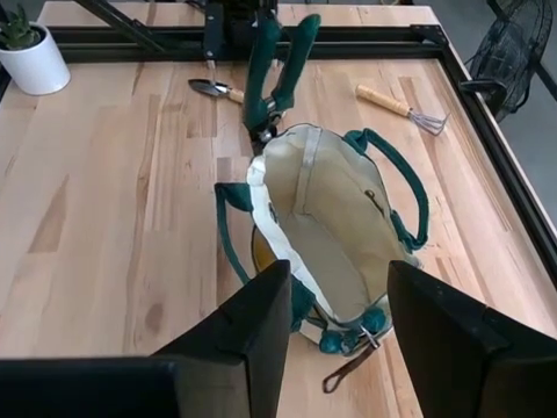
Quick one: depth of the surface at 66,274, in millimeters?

437 mm

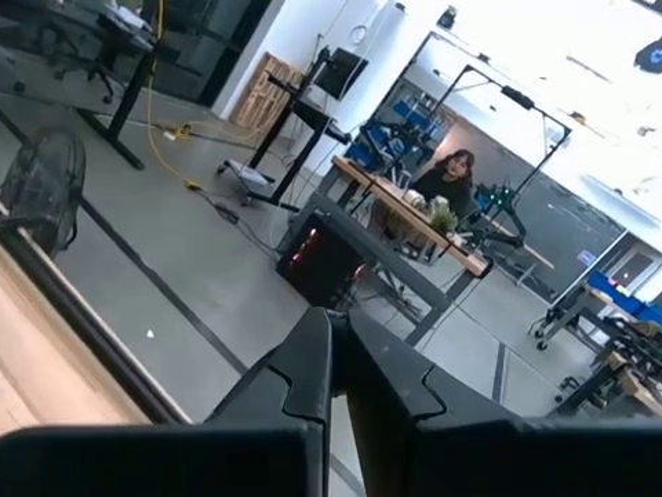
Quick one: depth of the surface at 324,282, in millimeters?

2954 mm

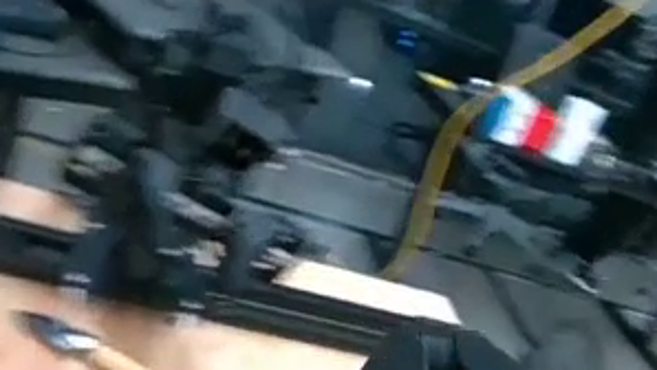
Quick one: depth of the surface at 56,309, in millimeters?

648 mm

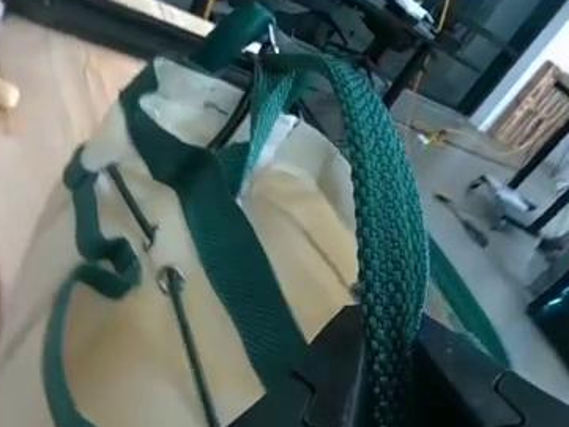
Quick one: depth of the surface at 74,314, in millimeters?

190 mm

